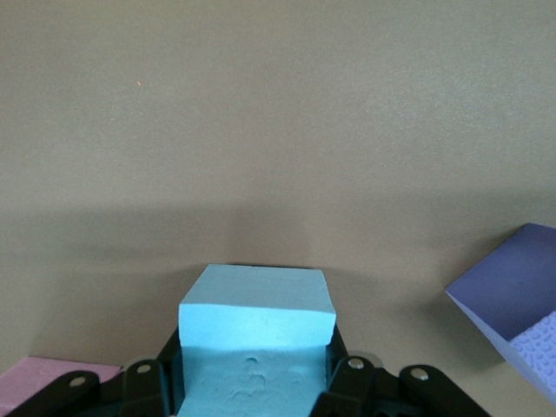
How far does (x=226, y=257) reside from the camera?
194 mm

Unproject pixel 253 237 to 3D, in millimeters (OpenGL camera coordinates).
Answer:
(-15, -16, -192)

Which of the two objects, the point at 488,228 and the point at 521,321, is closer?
the point at 521,321

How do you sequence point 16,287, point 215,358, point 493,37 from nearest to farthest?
point 215,358, point 493,37, point 16,287

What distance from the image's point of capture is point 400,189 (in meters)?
0.185

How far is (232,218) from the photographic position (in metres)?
0.191

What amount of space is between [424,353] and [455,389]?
109 mm

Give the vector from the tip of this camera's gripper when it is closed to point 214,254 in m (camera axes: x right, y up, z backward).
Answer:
(-0.027, 0.034, -0.030)

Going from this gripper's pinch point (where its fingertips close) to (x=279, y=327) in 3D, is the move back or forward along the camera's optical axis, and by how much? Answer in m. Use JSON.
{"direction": "back", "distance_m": 0.040}

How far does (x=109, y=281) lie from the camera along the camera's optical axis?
7.84 inches

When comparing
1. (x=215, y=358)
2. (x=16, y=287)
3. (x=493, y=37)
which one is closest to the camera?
(x=215, y=358)

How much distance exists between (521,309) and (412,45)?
137 mm

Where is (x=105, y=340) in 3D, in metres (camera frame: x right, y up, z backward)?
(-0.107, -0.080, -0.204)

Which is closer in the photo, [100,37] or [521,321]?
[521,321]

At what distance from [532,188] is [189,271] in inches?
7.74

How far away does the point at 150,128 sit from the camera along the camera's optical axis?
0.610 ft

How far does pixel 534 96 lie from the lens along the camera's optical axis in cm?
17.5

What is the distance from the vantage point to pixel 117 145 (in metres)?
0.188

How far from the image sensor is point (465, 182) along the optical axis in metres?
0.183

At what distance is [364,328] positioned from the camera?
19.6cm

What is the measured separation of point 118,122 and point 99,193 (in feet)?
0.137

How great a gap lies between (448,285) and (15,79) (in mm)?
270

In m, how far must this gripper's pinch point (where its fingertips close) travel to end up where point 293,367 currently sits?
0.041

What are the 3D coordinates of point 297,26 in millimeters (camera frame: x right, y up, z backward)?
(9, 97, -176)

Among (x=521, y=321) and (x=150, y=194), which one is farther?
(x=150, y=194)

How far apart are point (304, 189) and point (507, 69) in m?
0.123

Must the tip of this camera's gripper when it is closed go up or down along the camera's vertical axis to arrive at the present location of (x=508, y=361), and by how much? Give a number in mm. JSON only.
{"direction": "down", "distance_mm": 29}
